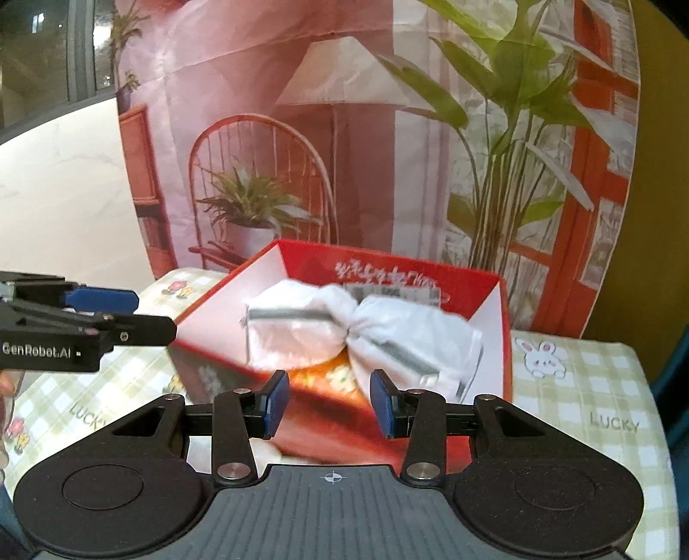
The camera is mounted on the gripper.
Question: in the picture how much farther away pixel (261, 194) is than pixel (531, 404)
Answer: Estimated 0.319 meters.

Question: Tell me how far into the scene pixel (528, 63) sits, measured from the camera.
Answer: It's roughly 0.294 meters from the lens.

Question: How far away does pixel (188, 42) sit from the point where this was shot?
Answer: That's 0.506 meters.

Question: Which is farther away in this picture, pixel (348, 301) or pixel (313, 197)?
Answer: Looks like pixel (313, 197).

Question: Please give distance of pixel (528, 63) from pixel (188, 42).
Answer: Straight line: 0.692 meters.

